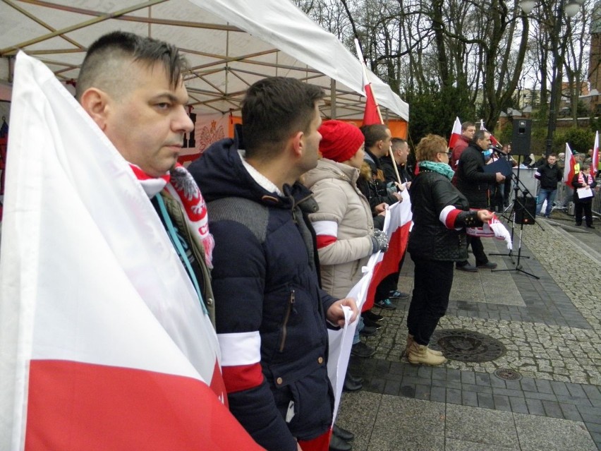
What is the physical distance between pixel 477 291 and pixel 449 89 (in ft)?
38.9

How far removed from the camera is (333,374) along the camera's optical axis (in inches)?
92.4

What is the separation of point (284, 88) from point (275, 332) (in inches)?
32.2

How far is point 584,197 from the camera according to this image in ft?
46.1

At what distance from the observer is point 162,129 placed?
4.13 feet

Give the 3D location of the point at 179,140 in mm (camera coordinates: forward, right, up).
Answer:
(1321, -304, 212)

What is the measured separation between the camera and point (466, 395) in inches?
158

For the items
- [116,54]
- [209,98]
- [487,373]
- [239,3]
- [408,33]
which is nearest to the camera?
[116,54]

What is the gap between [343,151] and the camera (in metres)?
3.41

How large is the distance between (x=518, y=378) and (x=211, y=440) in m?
3.91

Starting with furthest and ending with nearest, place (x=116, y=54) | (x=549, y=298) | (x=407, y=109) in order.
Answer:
(x=407, y=109) → (x=549, y=298) → (x=116, y=54)

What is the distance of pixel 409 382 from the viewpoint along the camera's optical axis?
4.23 meters

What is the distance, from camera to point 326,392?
77.8 inches

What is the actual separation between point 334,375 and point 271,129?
1159mm

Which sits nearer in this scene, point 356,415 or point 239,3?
point 239,3

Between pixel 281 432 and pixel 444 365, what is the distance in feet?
10.8

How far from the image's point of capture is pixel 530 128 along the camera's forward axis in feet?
38.0

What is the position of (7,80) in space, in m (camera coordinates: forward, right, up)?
(4.54, -2.53, 1.25)

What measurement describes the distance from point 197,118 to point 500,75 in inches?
830

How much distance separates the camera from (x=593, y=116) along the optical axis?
3703 cm

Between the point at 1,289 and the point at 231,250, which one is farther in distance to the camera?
the point at 231,250

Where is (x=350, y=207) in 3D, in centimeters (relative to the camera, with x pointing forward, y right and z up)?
(319, 30, 11)

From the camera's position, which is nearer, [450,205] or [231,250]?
[231,250]
